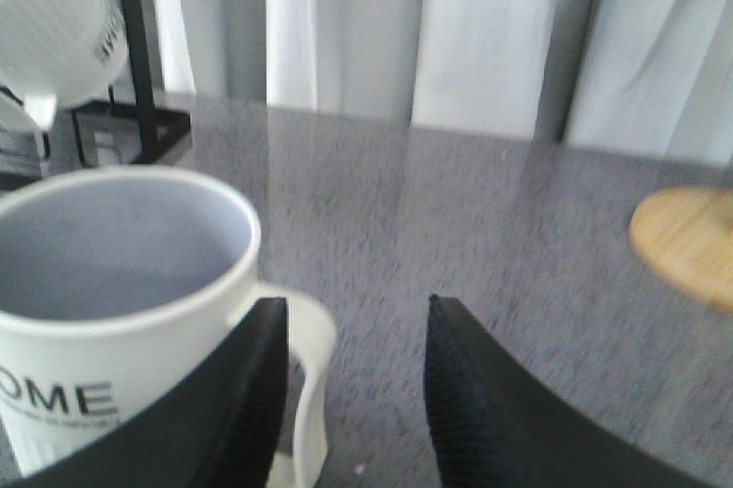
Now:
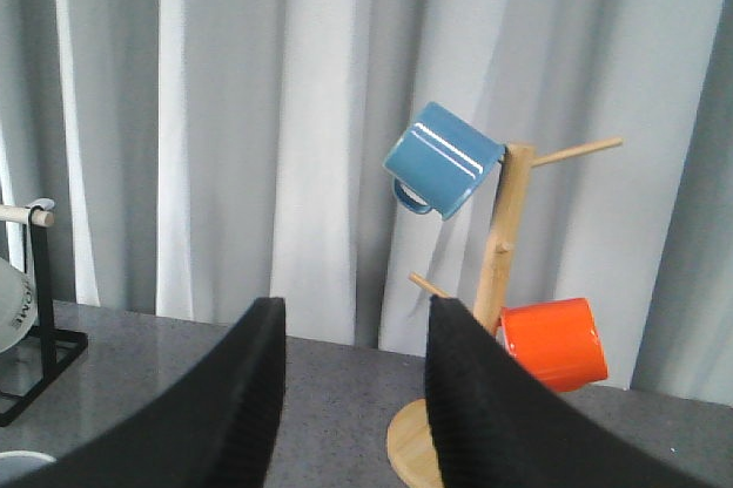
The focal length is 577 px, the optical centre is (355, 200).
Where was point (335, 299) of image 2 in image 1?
[516, 68]
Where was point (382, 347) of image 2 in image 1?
[572, 141]
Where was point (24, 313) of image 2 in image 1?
[110, 41]
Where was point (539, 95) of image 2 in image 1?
out of view
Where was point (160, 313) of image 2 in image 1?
[273, 102]
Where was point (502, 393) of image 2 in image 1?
on the gripper
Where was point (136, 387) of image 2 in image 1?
[266, 169]
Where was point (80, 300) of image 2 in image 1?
[172, 87]
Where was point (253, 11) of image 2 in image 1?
out of view
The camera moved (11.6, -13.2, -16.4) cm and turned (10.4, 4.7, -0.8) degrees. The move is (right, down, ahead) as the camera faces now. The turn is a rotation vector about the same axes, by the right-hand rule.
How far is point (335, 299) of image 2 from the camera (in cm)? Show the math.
Match in image 1: (516, 68)
Lens distortion: small
Without the rotation = (516, 68) rotated by (-10.4, -4.7, 0.8) degrees = (464, 178)
Disparity in x = 464 − 335 = 129 px
Pixels from centre = 464 − 355 = 109 px
Depth = (focal length × move right − pixels from centre × move ahead) / disparity = (577 × 11.6 − 109 × (-16.4)) / 129 = (6693.2 − (-1787.6)) / 129 = 8480.8 / 129 = 65.7 cm
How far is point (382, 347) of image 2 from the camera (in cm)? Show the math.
Match in image 1: (572, 141)
Lens distortion: small
Without the rotation = (572, 141) rotated by (-10.4, -4.7, 0.8) degrees = (519, 249)
Disparity in x = 519 − 382 = 137 px
Pixels from centre = 519 − 355 = 164 px
Depth = (focal length × move right − pixels from centre × move ahead) / disparity = (577 × 11.6 − 164 × (-16.4)) / 137 = (6693.2 − (-2689.6)) / 137 = 9382.8 / 137 = 68.5 cm
